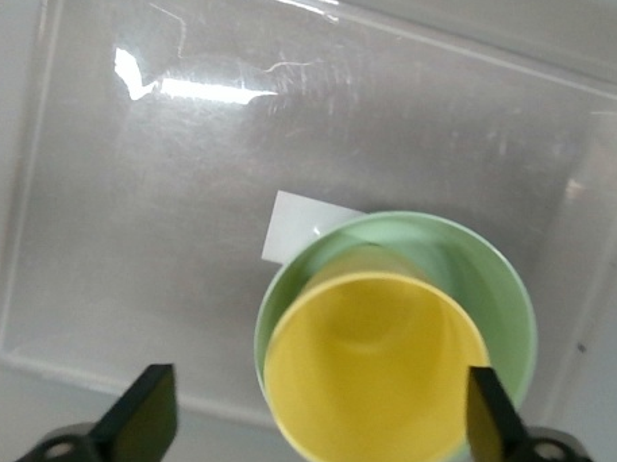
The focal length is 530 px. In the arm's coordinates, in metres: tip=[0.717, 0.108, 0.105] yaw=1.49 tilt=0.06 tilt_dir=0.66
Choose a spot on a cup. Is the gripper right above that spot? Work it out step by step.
Cup: pixel (371, 349)
Where the gripper would land: (325, 300)
Offset right in the image ≈ 0.023 m
Offset up in the image ≈ -0.025 m
Image right, in the arm's axes = (cos(yaw), sin(yaw)) = (cos(1.49), sin(1.49)) = (0.081, 0.997)
Image up, in the arm's axes = (-sin(yaw), cos(yaw)) = (-0.997, 0.081)
Move = offset right × image right + offset up × image up = 0.023 × (0.081, 0.997) + (-0.025) × (-0.997, 0.081) = (0.027, 0.021) m
Goal = tip + move = (0.717, 0.108) + (0.027, 0.021) = (0.744, 0.129) m
Length of the move = √(0.027² + 0.021²) = 0.034 m
Lined up (within 0.02 m)? 0.034 ≥ 0.02, so no
